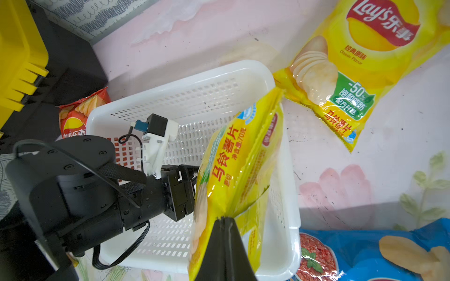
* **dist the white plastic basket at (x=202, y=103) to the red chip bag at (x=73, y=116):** 11.7 in
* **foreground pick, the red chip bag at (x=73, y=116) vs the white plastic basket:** the white plastic basket
